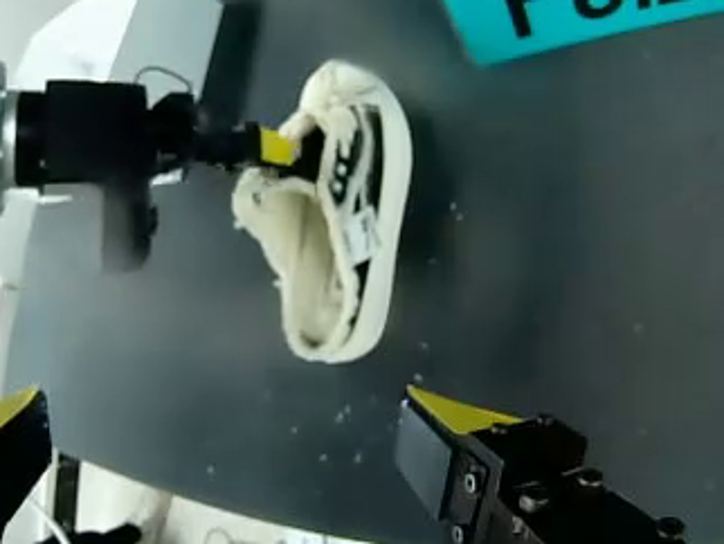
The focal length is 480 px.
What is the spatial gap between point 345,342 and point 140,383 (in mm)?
279

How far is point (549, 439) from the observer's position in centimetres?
8.6

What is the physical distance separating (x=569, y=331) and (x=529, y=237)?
77 millimetres

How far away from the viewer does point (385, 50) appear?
0.45m

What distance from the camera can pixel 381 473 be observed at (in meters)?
0.35

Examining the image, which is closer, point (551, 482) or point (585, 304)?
point (551, 482)

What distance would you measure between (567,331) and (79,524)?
1.87 m

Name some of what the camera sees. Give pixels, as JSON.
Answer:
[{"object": "fleece-lined shoe", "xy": [331, 232]}]

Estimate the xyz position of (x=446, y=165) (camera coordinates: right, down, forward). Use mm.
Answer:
(74, -87, 393)

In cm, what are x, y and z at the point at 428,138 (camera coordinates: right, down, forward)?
(6.2, -11.4, 40.6)

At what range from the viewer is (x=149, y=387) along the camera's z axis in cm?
47.7

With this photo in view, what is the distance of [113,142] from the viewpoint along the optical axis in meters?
0.23

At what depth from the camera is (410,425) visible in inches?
4.47

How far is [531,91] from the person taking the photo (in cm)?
37.0

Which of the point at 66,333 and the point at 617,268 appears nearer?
the point at 617,268

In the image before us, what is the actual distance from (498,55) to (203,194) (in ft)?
1.15

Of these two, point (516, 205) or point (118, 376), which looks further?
point (118, 376)

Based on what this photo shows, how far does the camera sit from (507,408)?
32.6 cm
